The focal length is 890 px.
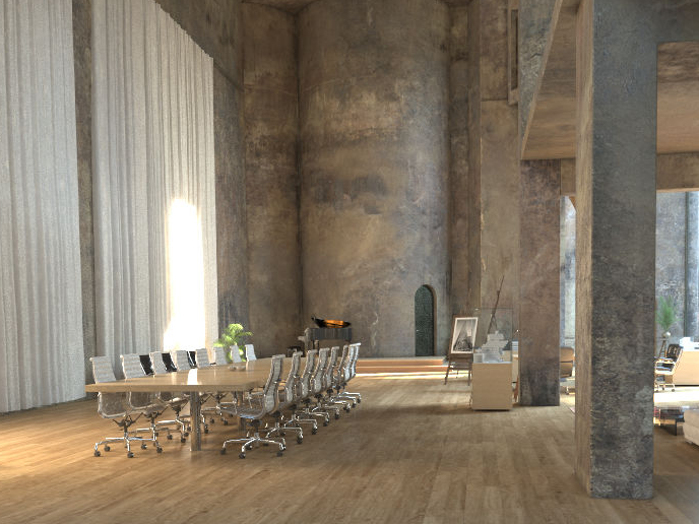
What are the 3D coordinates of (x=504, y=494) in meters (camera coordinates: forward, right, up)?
(6.65, 1.18, -1.76)

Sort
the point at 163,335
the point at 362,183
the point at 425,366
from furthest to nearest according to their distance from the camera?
the point at 362,183
the point at 425,366
the point at 163,335

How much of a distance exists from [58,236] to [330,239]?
1385cm

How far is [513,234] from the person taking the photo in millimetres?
21180

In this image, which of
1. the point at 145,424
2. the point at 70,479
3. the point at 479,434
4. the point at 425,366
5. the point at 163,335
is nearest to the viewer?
the point at 70,479

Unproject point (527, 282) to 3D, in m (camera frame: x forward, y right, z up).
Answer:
(14.21, 2.81, -0.34)

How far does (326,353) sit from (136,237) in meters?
8.52

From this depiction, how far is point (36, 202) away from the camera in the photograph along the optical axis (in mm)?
14864

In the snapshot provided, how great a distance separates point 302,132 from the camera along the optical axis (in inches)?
1185

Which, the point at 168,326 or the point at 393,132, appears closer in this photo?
the point at 168,326

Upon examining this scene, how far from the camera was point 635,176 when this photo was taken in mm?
6593

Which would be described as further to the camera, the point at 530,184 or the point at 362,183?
the point at 362,183

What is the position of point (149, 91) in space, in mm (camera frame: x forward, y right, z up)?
(20360, -4404, 3698)

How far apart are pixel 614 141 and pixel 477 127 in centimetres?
2297

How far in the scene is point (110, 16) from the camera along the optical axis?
18.4 metres

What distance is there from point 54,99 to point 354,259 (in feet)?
45.4

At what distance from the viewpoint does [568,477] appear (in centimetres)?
735

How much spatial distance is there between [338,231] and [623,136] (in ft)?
72.2

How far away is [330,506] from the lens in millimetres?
6270

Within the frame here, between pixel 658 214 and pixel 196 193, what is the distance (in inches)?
445

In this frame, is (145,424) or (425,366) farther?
(425,366)

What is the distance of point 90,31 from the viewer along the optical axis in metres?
17.9

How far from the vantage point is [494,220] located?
2126cm
